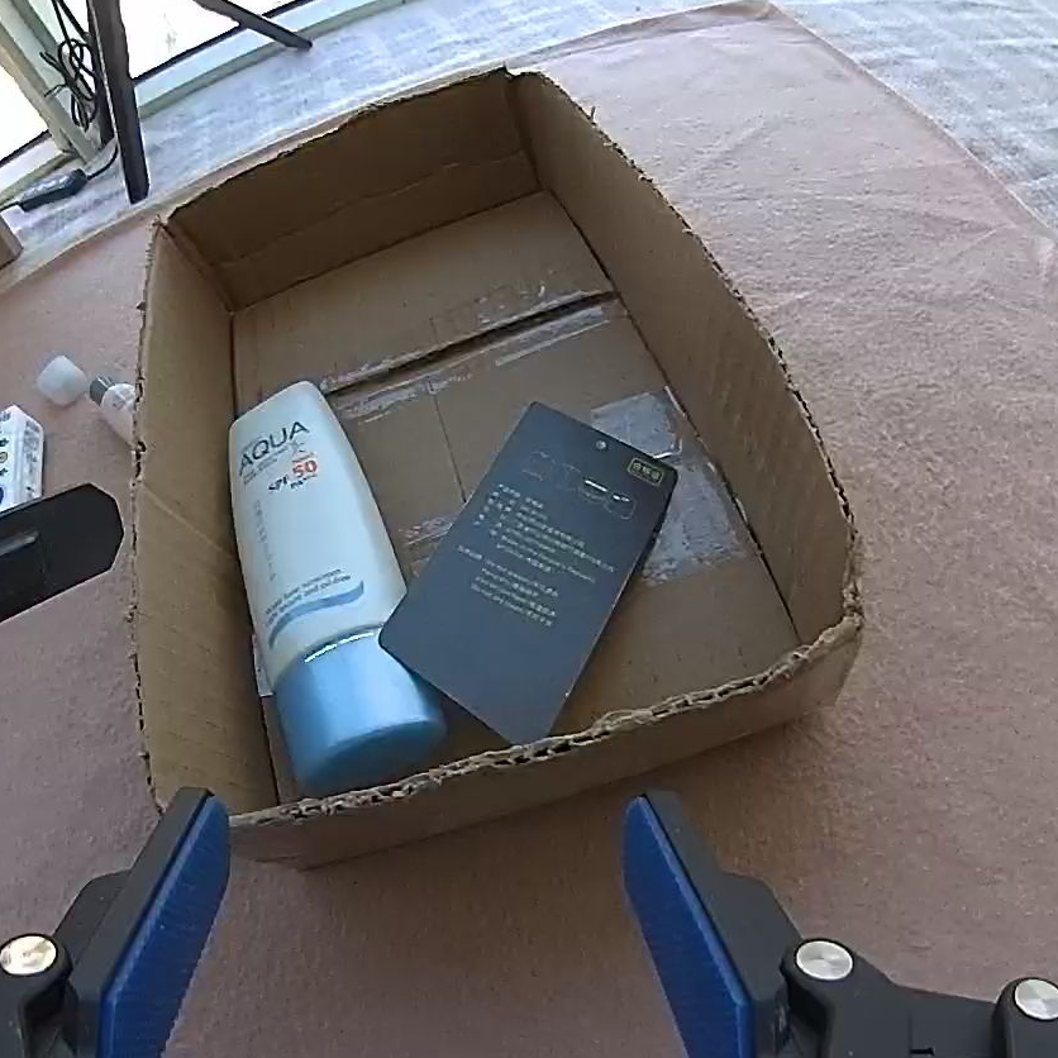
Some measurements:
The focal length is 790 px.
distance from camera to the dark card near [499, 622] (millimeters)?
~202mm
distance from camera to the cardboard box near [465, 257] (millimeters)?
~296mm
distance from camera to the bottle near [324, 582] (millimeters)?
~210mm
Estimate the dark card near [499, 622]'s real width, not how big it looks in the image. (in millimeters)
~49mm
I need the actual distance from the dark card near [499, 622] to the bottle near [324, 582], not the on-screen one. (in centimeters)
~4.8cm
